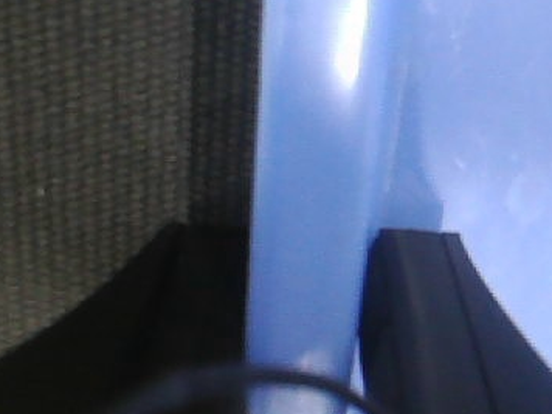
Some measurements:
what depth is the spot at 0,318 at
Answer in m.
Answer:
0.133 metres
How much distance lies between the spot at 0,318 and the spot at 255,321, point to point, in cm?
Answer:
5.7 centimetres
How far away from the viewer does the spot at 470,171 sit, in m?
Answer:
0.121 metres
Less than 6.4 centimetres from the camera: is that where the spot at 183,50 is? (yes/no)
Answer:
no
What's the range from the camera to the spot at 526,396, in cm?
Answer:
7.6 centimetres
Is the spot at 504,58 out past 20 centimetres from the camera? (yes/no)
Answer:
no
